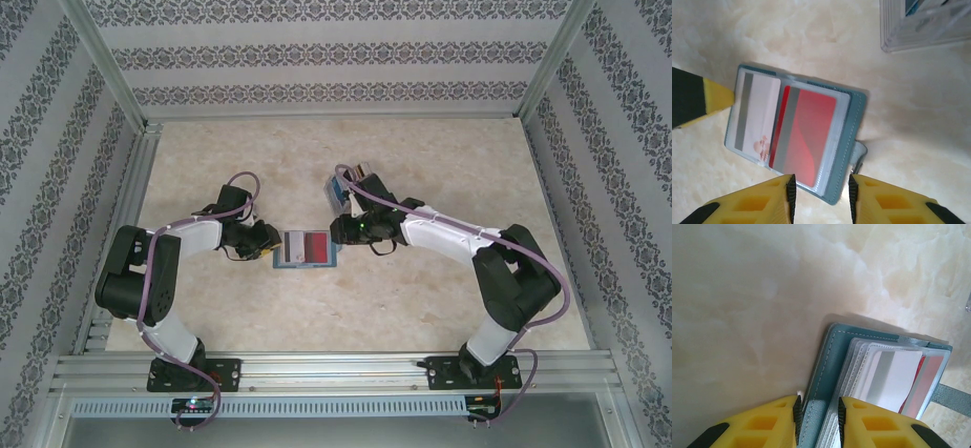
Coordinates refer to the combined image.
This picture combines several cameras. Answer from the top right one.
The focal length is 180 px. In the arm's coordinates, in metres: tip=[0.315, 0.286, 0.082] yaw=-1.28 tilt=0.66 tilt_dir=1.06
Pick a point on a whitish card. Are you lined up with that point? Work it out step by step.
Whitish card: pixel (758, 112)
Going straight down, the gripper lands at: (861, 156)
Error right in the image ≈ -0.108 m
Error up in the image ≈ 0.037 m
Image right, in the arm's axes = (cos(yaw), sin(yaw)) = (cos(-1.28), sin(-1.28)) = (0.287, -0.958)
Image up, in the arm's axes = (-sin(yaw), cos(yaw)) = (0.958, 0.287)
Move = error right × image right + error up × image up = -0.108 × (0.287, -0.958) + 0.037 × (0.958, 0.287) = (0.004, 0.114) m
New position = tip + move = (0.315, 0.286) + (0.004, 0.114) = (0.319, 0.400) m
Distance to move = √(0.004² + 0.114²) = 0.114 m
Lined up (within 0.02 m)? 0.114 ≥ 0.02, so no
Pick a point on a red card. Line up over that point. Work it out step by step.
Red card: pixel (807, 135)
Going straight down, the gripper lands at: (861, 156)
Error right in the image ≈ -0.049 m
Error up in the image ≈ 0.016 m
Image right, in the arm's axes = (cos(yaw), sin(yaw)) = (cos(-1.28), sin(-1.28)) = (0.287, -0.958)
Image up, in the arm's axes = (-sin(yaw), cos(yaw)) = (0.958, 0.287)
Move = error right × image right + error up × image up = -0.049 × (0.287, -0.958) + 0.016 × (0.958, 0.287) = (0.001, 0.052) m
New position = tip + move = (0.315, 0.286) + (0.001, 0.052) = (0.316, 0.338) m
Distance to move = √(0.001² + 0.052²) = 0.052 m
Lined up before moving (within 0.02 m)? 0.052 ≥ 0.02, so no
